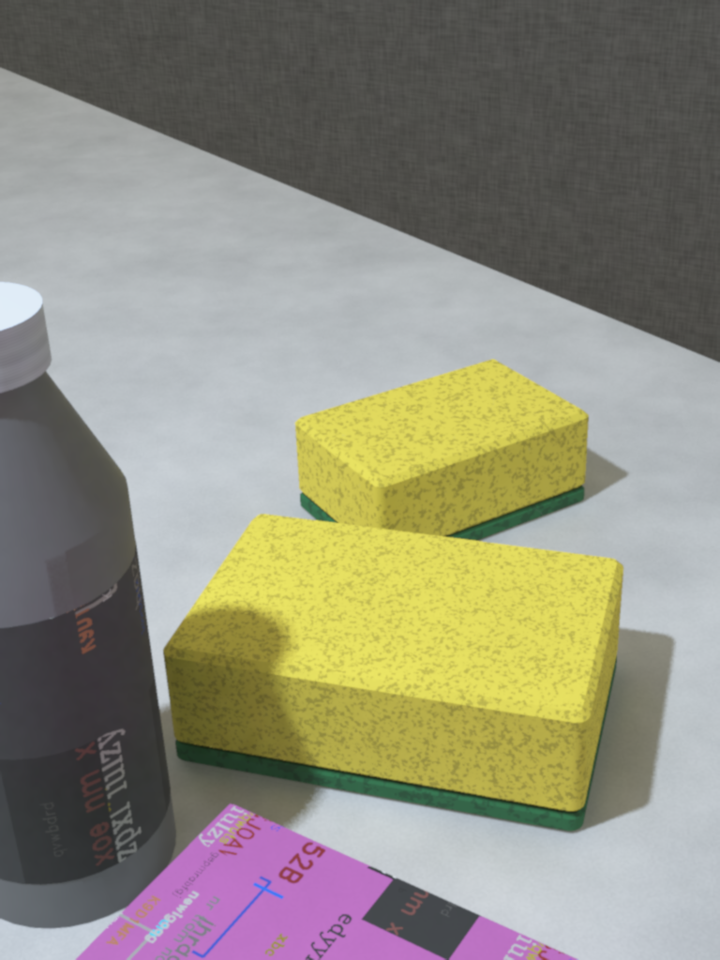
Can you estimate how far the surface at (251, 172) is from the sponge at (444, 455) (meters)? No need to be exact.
Estimated: 0.46 meters.

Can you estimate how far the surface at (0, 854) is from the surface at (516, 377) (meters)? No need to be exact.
Estimated: 0.26 meters.

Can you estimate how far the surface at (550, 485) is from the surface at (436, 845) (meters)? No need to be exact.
Estimated: 0.17 meters.

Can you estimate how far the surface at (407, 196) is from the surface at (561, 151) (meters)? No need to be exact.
Estimated: 0.36 meters.

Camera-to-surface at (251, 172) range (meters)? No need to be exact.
Approximately 0.86 meters.

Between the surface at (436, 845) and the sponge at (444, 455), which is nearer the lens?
The surface at (436, 845) is nearer.

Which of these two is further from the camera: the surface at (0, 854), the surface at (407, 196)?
The surface at (407, 196) is more distant.

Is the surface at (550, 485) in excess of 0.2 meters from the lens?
yes

